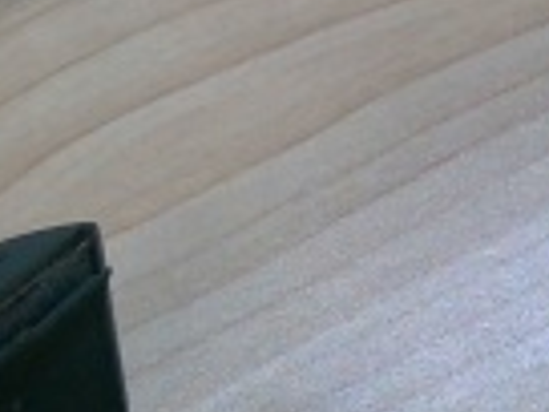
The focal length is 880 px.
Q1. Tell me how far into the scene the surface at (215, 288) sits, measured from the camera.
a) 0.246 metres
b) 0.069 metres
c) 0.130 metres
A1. c

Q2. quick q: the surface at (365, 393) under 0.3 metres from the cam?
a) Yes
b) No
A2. a

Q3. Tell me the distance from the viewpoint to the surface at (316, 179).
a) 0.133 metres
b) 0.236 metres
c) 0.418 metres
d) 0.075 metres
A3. a

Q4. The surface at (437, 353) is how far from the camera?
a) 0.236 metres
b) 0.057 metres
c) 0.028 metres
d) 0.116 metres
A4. d

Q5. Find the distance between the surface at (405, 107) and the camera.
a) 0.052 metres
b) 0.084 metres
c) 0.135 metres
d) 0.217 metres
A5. c

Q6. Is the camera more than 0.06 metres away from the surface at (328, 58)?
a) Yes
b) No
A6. a

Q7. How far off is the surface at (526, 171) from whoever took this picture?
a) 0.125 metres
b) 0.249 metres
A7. a

